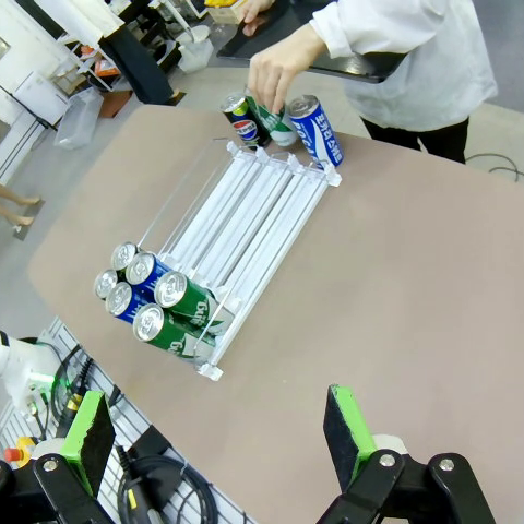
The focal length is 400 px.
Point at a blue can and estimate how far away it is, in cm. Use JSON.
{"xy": [144, 270], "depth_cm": 55.6}
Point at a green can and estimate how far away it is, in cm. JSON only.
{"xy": [156, 328], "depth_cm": 49.7}
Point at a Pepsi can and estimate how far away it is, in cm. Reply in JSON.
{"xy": [237, 109], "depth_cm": 65.7}
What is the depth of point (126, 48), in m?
2.213
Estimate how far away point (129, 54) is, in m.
2.249
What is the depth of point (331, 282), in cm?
55.8
